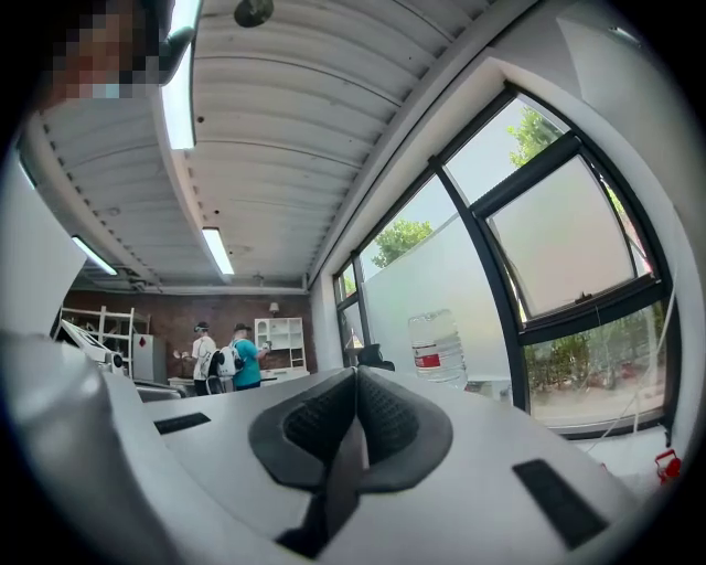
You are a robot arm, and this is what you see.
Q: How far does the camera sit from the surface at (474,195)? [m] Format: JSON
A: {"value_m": 1.077}
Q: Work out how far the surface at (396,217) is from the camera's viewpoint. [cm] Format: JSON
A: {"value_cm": 194.9}
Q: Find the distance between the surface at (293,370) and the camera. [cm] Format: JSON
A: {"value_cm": 338.2}
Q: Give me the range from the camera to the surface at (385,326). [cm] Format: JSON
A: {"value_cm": 211.4}
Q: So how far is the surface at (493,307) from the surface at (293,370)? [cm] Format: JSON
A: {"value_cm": 380.9}
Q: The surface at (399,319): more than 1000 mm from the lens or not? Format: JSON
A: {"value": true}
